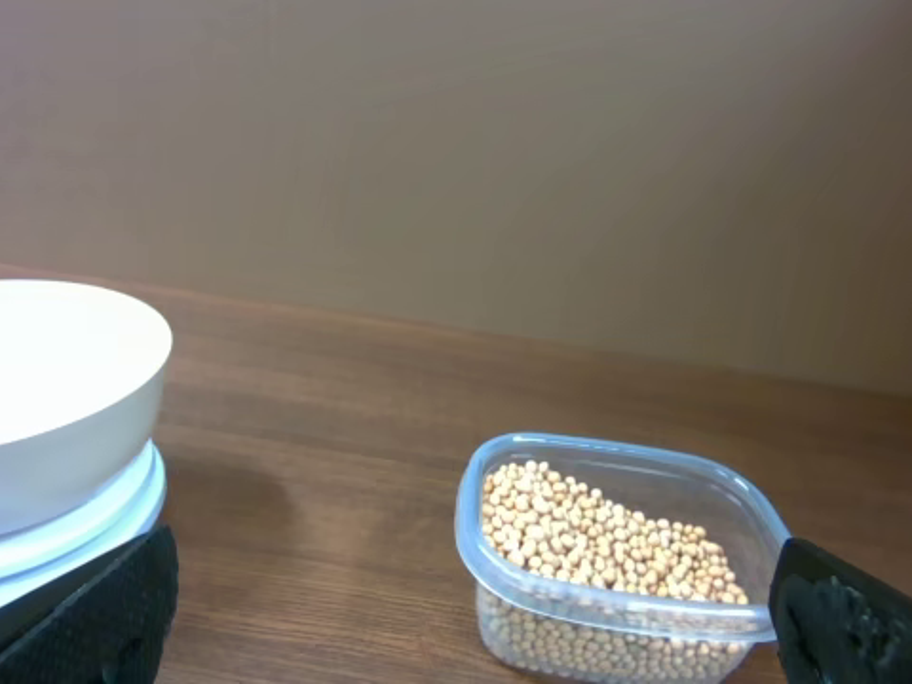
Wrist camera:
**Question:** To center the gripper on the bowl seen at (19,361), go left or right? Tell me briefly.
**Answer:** Left!

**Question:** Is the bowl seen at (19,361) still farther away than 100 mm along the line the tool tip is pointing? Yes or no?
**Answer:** Yes.

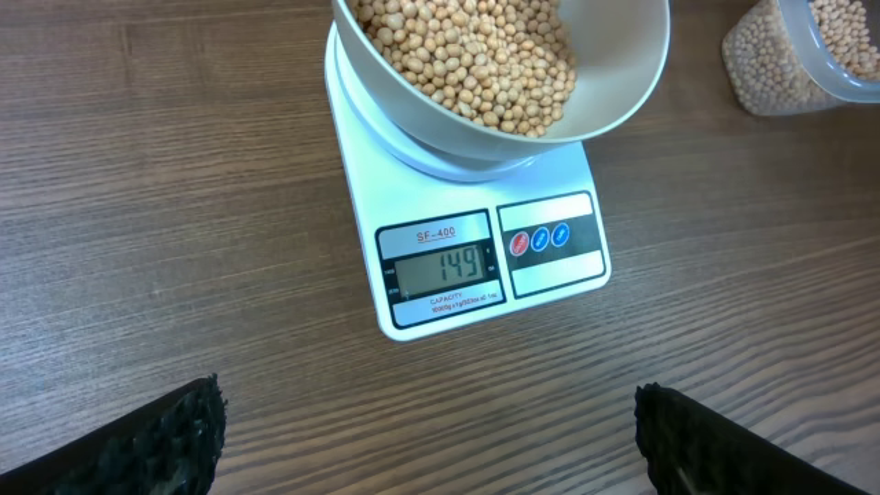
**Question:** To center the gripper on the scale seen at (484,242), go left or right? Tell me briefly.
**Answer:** Right!

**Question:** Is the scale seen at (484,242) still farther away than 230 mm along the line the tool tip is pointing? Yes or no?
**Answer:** No.

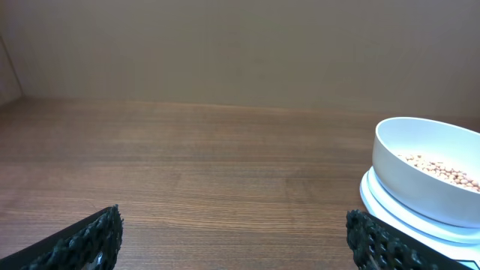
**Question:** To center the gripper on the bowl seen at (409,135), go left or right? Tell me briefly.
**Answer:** Right!

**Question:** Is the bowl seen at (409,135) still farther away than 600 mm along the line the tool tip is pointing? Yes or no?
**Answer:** No.

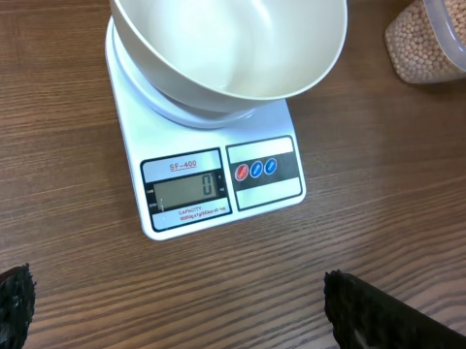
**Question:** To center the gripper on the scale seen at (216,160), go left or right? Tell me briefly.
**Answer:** Right!

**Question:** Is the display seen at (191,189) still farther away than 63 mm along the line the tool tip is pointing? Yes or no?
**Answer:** Yes.

